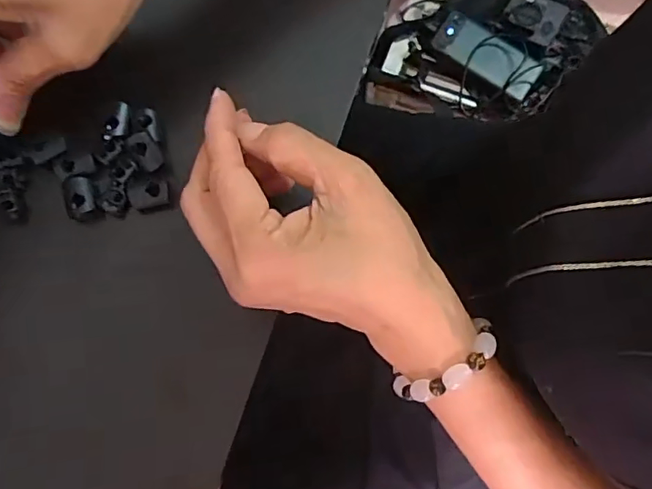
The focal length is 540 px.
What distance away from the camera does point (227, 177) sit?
0.725 ft

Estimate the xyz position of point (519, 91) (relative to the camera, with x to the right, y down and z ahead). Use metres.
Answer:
(0.262, -0.207, 0.733)

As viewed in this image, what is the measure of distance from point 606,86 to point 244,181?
15.3cm

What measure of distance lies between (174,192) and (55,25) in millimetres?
92

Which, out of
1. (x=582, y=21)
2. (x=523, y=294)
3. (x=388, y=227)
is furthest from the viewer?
(x=582, y=21)

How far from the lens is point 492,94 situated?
0.741 metres

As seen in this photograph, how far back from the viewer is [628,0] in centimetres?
104.6

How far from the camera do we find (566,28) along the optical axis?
29.09 inches

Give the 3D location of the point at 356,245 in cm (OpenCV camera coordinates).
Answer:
(1.3, 0.0, 22.3)

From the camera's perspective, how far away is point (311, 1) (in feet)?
1.171

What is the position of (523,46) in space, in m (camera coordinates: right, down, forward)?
(0.262, -0.262, 0.718)

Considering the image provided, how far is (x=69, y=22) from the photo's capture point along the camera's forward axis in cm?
23.6

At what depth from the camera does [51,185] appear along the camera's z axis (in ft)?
0.944

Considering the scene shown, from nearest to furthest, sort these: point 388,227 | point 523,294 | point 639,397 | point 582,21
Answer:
point 639,397, point 388,227, point 523,294, point 582,21

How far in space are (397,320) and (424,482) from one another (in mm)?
308

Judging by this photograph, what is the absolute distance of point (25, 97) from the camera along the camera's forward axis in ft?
0.860

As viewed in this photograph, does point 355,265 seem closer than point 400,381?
Yes

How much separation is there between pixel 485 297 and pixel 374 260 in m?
0.119

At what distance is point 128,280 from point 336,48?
0.218 metres

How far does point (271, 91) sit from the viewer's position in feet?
1.308

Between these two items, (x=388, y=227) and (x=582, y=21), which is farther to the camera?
(x=582, y=21)

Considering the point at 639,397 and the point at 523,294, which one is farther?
the point at 523,294

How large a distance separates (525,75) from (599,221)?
576 mm
